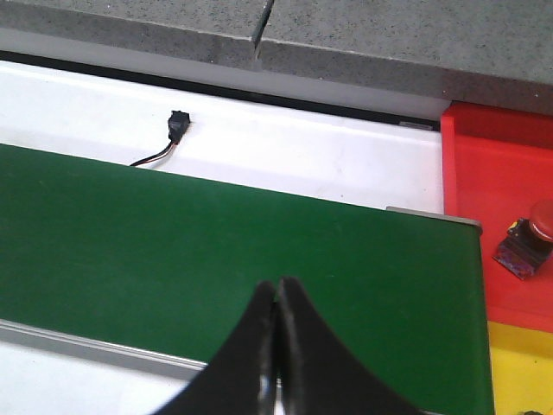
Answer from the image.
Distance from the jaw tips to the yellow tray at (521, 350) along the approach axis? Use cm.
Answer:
19.4 cm
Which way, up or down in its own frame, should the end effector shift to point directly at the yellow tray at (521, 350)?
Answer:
down
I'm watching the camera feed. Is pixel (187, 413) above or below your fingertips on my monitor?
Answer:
below
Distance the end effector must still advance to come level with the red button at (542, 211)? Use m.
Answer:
0.231 m
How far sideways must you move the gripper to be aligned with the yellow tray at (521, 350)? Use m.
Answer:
right: 0.202 m
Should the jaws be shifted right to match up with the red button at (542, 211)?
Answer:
yes
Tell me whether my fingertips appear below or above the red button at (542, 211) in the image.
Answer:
below
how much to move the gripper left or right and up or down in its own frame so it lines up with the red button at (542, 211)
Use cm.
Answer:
right: 21.6 cm, down: 6.4 cm
